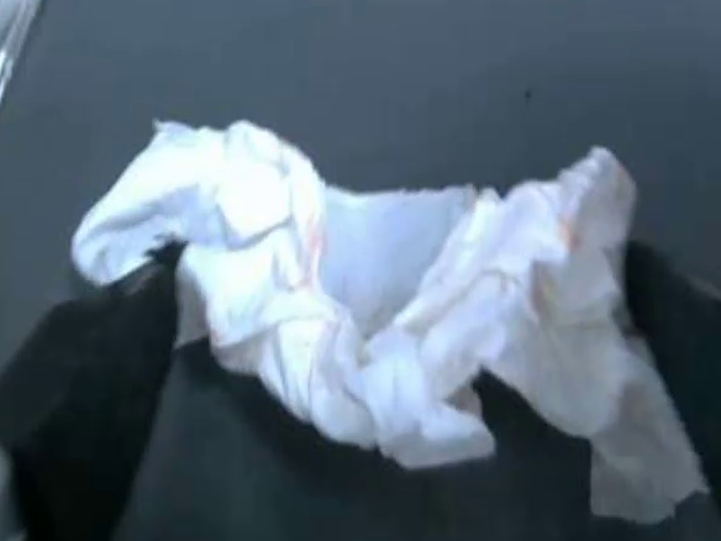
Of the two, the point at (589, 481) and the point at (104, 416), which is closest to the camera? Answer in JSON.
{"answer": "point at (104, 416)"}
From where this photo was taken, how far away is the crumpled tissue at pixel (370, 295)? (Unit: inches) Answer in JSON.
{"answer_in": 5.2}
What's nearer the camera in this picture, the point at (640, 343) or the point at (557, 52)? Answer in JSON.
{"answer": "point at (640, 343)"}
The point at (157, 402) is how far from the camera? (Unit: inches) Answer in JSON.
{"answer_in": 4.4}
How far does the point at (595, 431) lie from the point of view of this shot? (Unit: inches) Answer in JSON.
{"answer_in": 4.7}
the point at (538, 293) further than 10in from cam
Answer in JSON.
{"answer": false}
